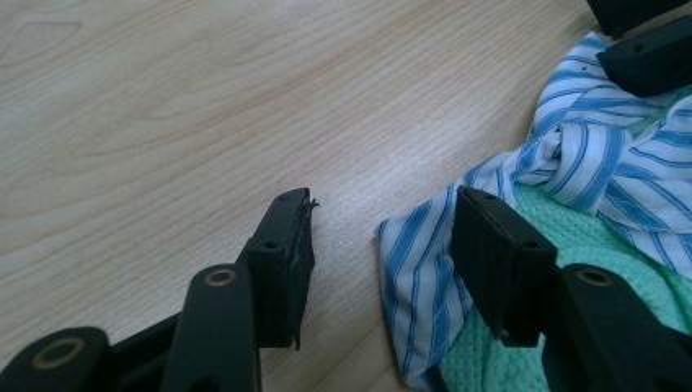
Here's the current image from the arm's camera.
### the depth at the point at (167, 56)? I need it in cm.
12.9 centimetres.

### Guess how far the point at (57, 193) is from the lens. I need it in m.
0.111 metres.

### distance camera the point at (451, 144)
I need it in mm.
125 millimetres.

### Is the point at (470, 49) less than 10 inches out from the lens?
Yes.

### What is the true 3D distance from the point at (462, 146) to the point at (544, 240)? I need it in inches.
2.5 inches.

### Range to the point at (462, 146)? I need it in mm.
125 millimetres.

